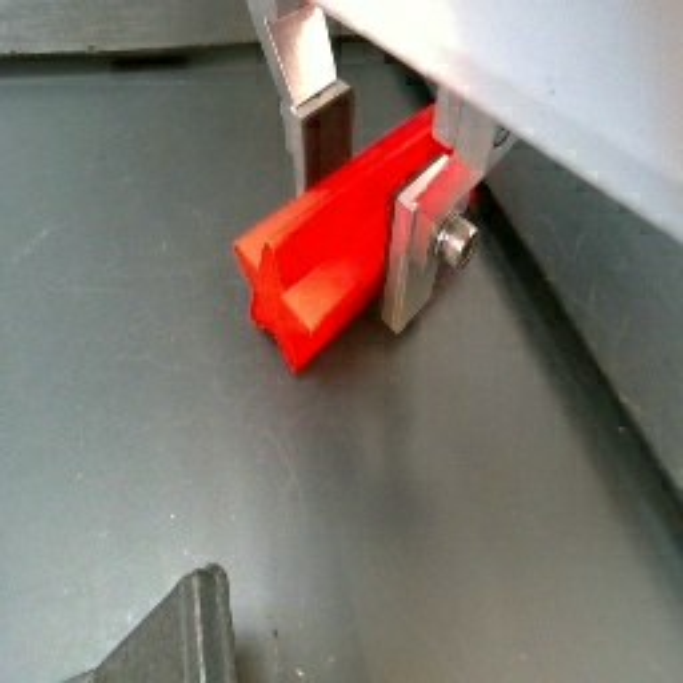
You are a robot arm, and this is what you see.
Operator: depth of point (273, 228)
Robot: 4.9 in
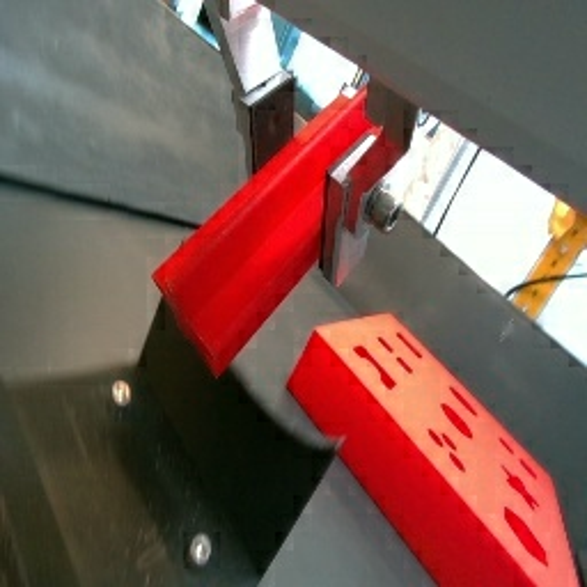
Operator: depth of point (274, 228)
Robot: 4.9 in
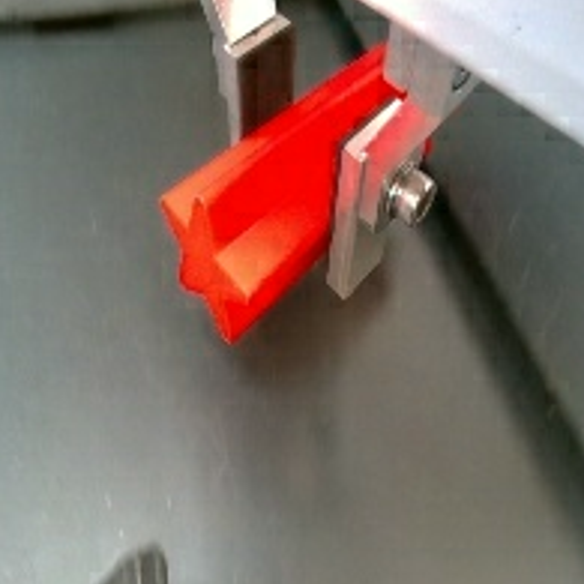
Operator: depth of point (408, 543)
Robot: 5.1 in
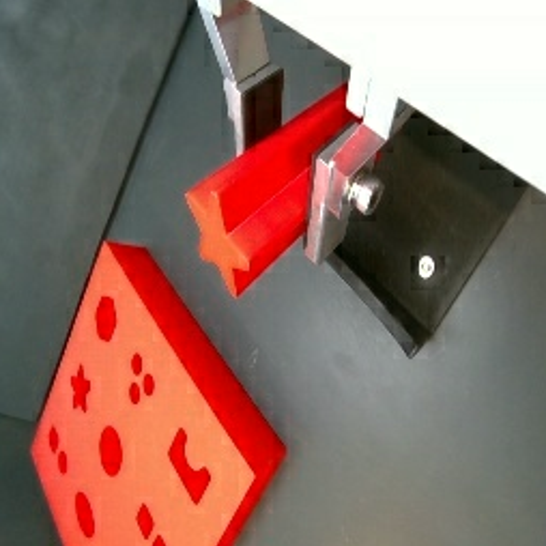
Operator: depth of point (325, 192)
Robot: 4.3 in
